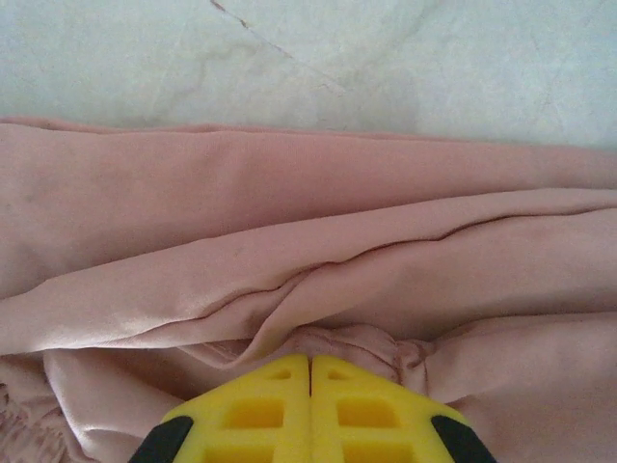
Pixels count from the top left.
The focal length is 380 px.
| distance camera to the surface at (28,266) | 0.110 m |
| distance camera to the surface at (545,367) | 0.093 m |
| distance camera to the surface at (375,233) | 0.093 m |
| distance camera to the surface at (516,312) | 0.097 m |
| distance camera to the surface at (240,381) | 0.076 m |
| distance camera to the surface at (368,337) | 0.096 m |
